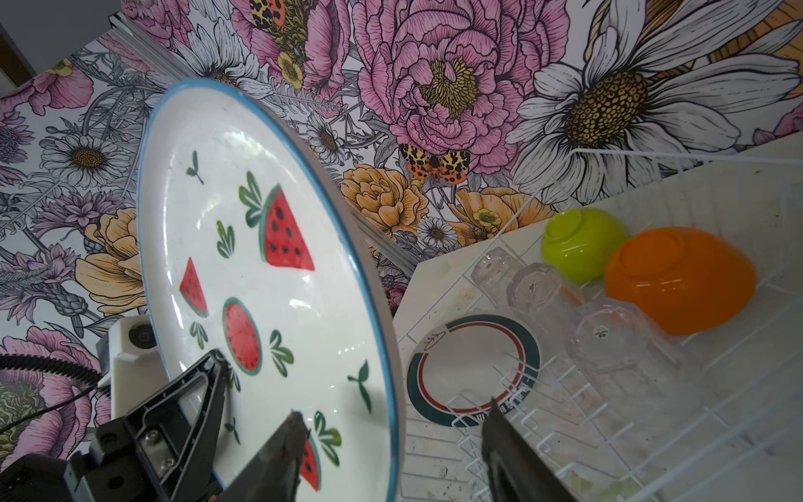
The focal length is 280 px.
Expressed in the hand's own frame, the displacement to the watermelon-print plate seen at 263,286 is six centimetres left, two centimetres up and five centimetres forward.
The orange bowl seen at 676,270 is at a depth of twenty-six centimetres.
With respect to the gripper tips, the lateral displacement of the lime-green bowl seen at 584,234 is twenty-five centimetres right.
Along the gripper's pointing direction, the lime-green bowl seen at 584,234 lies ahead of the fingertips by twenty-eight centimetres.
